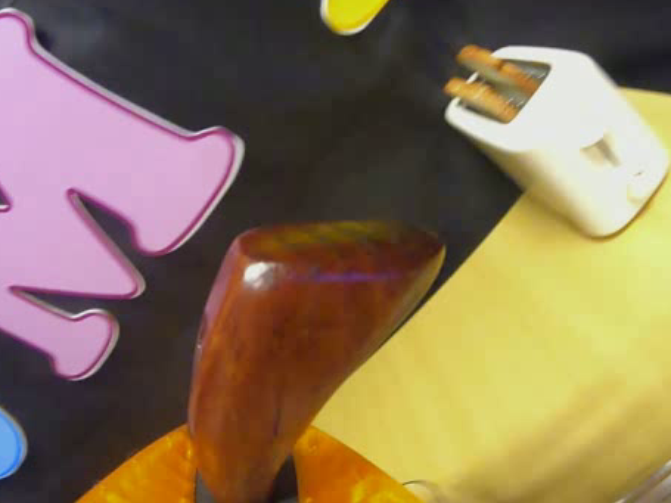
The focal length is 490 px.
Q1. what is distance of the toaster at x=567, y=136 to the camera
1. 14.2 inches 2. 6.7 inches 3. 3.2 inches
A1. 1.

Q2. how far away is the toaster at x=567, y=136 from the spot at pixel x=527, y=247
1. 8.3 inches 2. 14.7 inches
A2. 1.

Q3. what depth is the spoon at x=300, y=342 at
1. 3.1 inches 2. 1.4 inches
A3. 1.

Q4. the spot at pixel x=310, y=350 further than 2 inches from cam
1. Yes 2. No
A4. 1.

